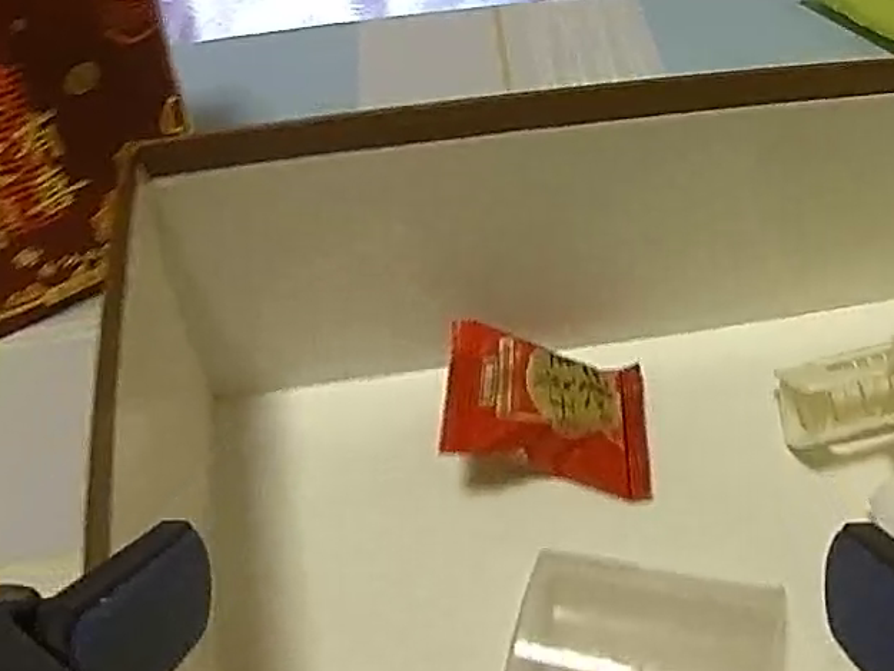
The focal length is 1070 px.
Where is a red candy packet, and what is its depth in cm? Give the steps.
Location: (547, 411)
Opposite edges: (535, 471), (565, 356)
Size in the image = √((565 − 535)² + (471 − 356)²) = 119 px
Actual size ≈ 3.7 cm
Distance from the camera = focal length × actual size / size in the image = 1070 × 3.7 / 119 = 33.3 cm
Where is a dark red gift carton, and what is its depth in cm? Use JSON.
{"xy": [15, 122], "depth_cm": 31.7}
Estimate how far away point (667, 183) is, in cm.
32.8
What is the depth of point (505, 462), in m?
0.35
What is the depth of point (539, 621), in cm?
28.2
